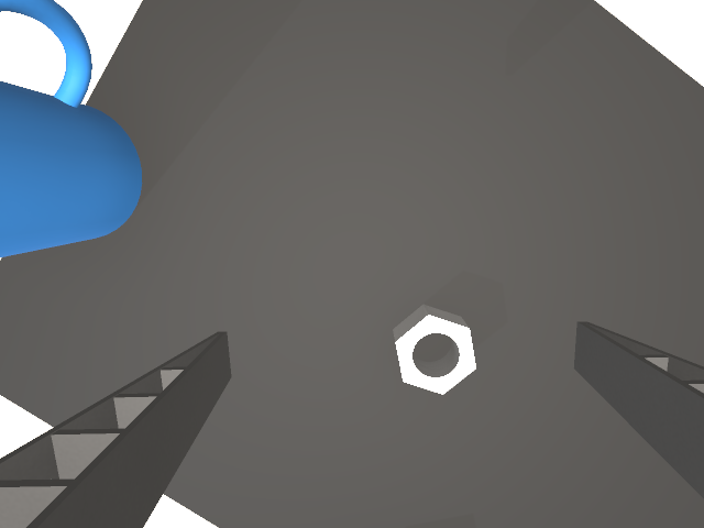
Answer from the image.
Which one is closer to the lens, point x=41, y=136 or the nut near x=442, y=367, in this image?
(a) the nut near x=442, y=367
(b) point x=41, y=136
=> b
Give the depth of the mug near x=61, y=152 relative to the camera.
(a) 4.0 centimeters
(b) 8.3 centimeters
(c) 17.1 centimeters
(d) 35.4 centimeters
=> c
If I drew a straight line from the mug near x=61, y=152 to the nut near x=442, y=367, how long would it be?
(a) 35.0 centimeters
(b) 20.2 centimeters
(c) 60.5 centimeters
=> b
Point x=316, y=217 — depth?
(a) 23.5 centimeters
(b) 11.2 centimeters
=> a
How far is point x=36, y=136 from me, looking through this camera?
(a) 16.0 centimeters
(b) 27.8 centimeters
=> a
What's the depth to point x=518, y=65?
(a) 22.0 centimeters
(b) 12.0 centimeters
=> a
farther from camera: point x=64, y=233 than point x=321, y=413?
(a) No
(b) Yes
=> a
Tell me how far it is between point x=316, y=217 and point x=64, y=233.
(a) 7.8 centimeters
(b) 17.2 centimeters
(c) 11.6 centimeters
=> c
